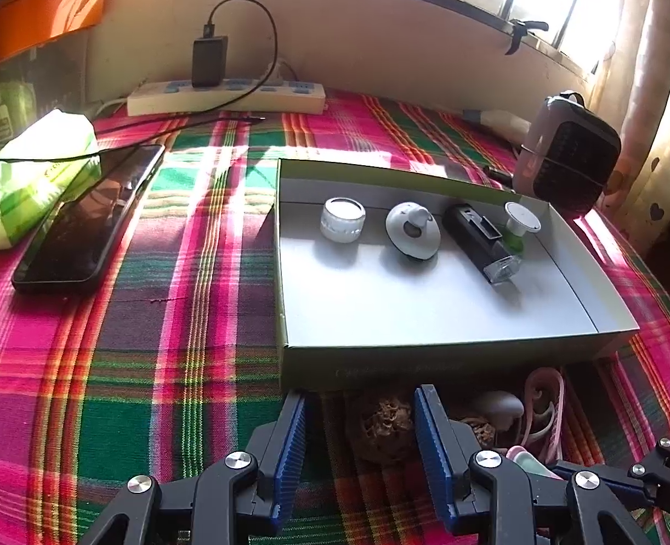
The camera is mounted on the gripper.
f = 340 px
<question>Please tell me the depth of the spot at pixel [578, 376] as seen from the camera. Use m.</question>
<answer>0.173 m.</answer>
<question>Please tell me the depth of the spot at pixel [515, 100] as seen from the camera. Use m.</question>
<answer>0.521 m.</answer>
<question>Please tell me the depth of the spot at pixel [102, 422] as seen from the camera. Use m.</question>
<answer>0.112 m.</answer>
<question>Please tell me the depth of the spot at pixel [274, 367] as seen from the camera. Use m.</question>
<answer>0.148 m.</answer>
